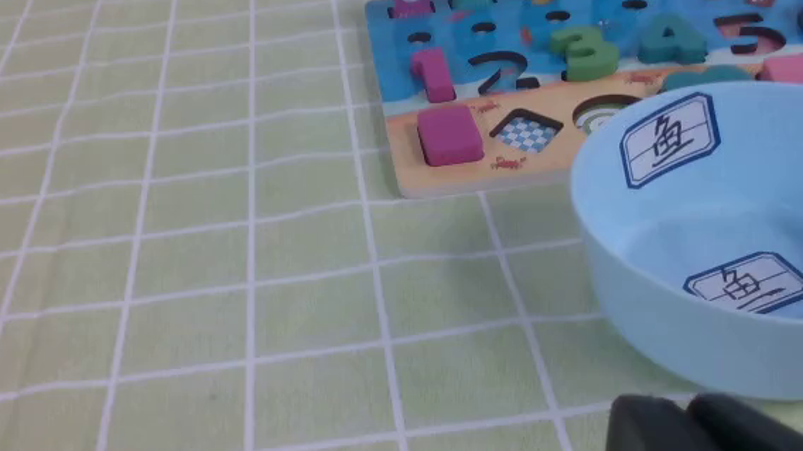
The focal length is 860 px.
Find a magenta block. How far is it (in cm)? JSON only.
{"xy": [450, 133], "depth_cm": 36.8}
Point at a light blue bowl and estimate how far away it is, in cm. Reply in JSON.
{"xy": [687, 183], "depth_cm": 31.8}
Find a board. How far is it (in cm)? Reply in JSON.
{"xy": [535, 118], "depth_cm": 38.1}
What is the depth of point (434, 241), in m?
0.332
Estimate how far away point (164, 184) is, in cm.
38.4
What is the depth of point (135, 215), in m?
0.370
